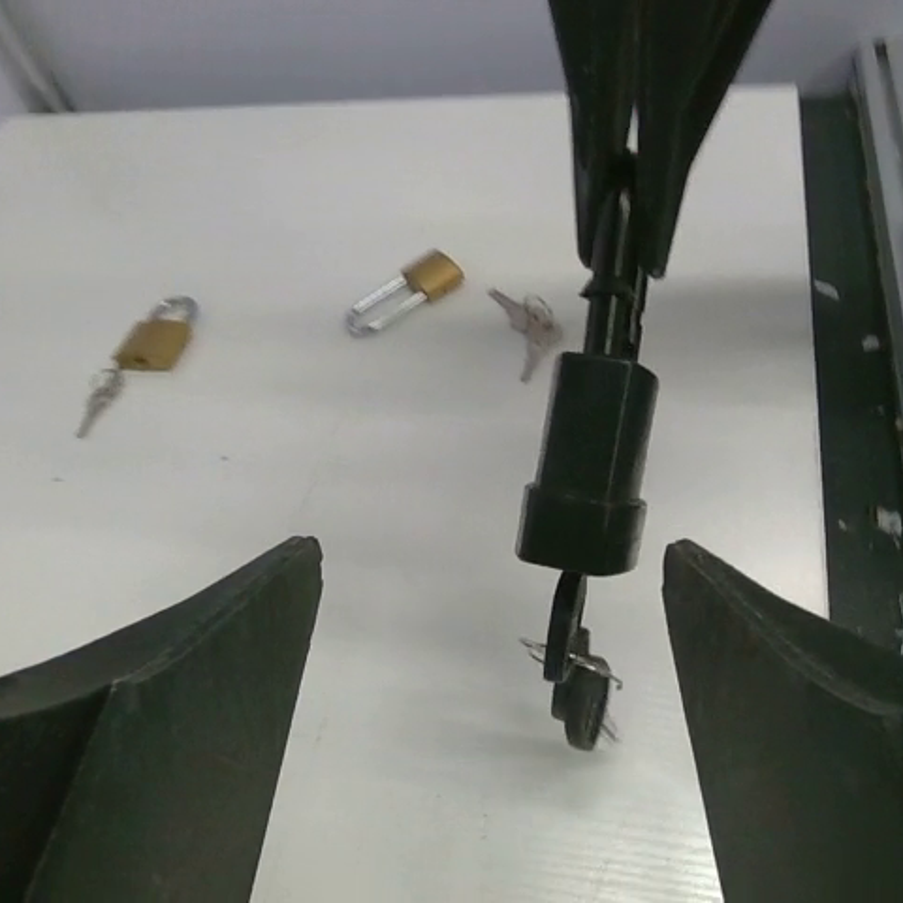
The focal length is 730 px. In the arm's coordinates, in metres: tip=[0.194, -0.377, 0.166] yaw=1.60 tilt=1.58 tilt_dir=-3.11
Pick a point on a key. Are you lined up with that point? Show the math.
Key: pixel (108, 384)
Going straight down, the gripper lands at: (548, 781)
Offset right in the picture ≈ -0.249 m
Offset up in the picture ≈ 0.228 m
Picture right, in the arm's axes = (cos(yaw), sin(yaw)) = (cos(1.60), sin(1.60)) = (-0.029, 1.000)
Picture up, in the arm's axes = (-sin(yaw), cos(yaw)) = (-1.000, -0.029)
Move = offset right * picture right + offset up * picture up = -0.249 * (-0.029, 1.000) + 0.228 * (-1.000, -0.029) = (-0.221, -0.256) m
Target = tip + move = (0.194, -0.377) + (-0.221, -0.256) = (-0.027, -0.633) m
Distance to move = sqrt((-0.221)^2 + (-0.256)^2) = 0.338 m
Lined up (within 0.02 m)? 0.338 >= 0.02, so no
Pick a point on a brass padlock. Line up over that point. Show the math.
Brass padlock: pixel (157, 339)
Going straight down, the gripper lands at: (548, 781)
Offset right in the picture ≈ -0.223 m
Offset up in the picture ≈ 0.254 m
Picture right, in the arm's axes = (cos(yaw), sin(yaw)) = (cos(1.60), sin(1.60)) = (-0.029, 1.000)
Picture up, in the arm's axes = (-sin(yaw), cos(yaw)) = (-1.000, -0.029)
Move = offset right * picture right + offset up * picture up = -0.223 * (-0.029, 1.000) + 0.254 * (-1.000, -0.029) = (-0.248, -0.230) m
Target = tip + move = (0.194, -0.377) + (-0.248, -0.230) = (-0.054, -0.607) m
Distance to move = sqrt((-0.248)^2 + (-0.230)^2) = 0.338 m
Already lined up (within 0.02 m)? 0.338 >= 0.02, so no
